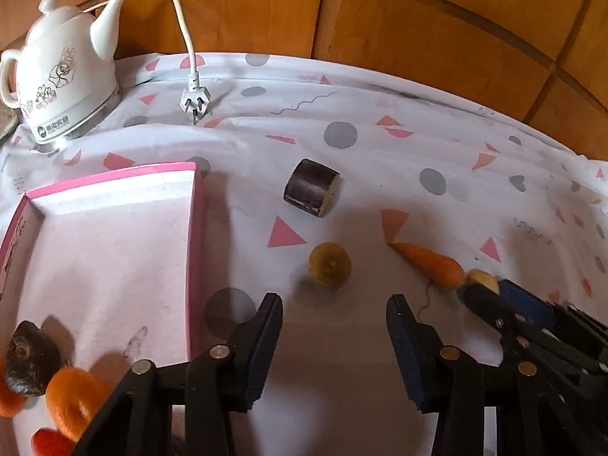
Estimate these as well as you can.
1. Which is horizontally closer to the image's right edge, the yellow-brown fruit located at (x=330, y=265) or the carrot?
The carrot.
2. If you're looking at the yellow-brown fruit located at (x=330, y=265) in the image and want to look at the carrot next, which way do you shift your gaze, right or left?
Right.
